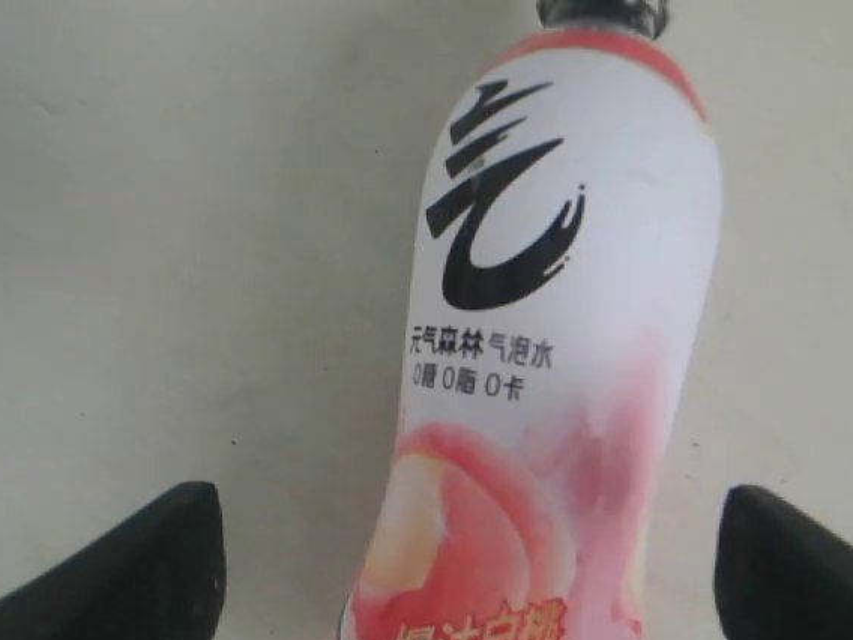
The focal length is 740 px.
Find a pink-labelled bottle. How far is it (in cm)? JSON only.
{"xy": [566, 244], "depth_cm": 13.8}
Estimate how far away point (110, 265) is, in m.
0.199
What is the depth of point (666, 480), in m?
0.193
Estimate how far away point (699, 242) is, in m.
0.148
